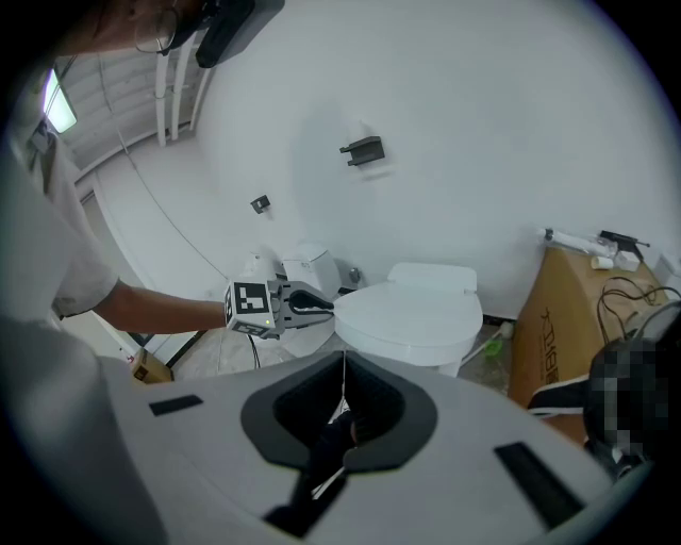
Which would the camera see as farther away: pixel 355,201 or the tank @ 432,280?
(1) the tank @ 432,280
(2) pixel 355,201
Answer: 2
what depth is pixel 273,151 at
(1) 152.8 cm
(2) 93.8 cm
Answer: 2
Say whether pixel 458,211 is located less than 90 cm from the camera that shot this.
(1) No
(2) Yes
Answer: 2
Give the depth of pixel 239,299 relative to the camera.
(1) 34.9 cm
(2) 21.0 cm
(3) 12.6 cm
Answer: 2
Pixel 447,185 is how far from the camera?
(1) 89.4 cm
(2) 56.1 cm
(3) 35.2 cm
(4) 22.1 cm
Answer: 2
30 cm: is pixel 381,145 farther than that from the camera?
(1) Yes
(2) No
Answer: 1
